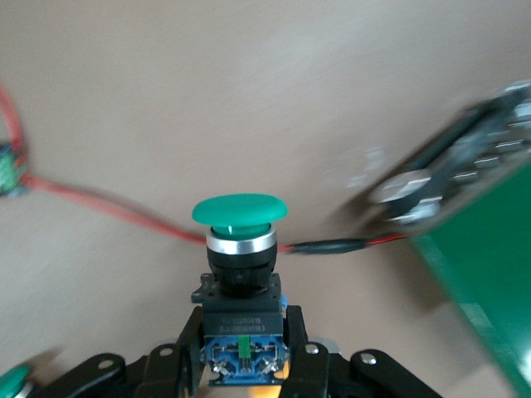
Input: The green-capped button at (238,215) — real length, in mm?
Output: Approx. 37 millimeters.
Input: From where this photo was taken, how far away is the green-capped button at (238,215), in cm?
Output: Approx. 12.6 centimeters.
